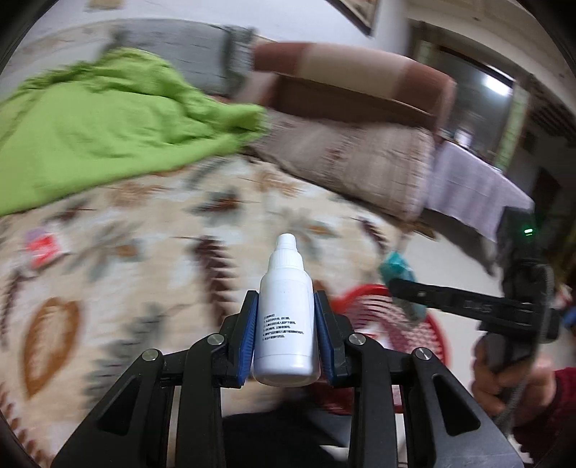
Input: Is the leaf-patterned bed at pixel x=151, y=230 or the white dropper bottle the nearer one?
Options: the white dropper bottle | the leaf-patterned bed
Output: the white dropper bottle
